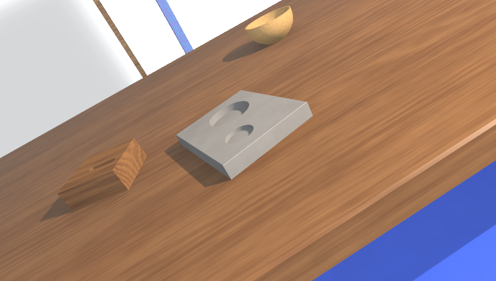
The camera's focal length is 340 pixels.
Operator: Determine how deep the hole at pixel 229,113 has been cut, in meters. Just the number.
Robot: 0.008
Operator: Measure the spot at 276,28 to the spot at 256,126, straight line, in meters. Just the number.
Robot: 0.305
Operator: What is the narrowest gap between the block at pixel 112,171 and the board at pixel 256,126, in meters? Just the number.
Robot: 0.054
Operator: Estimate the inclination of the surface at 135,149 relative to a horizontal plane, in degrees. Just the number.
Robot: 90
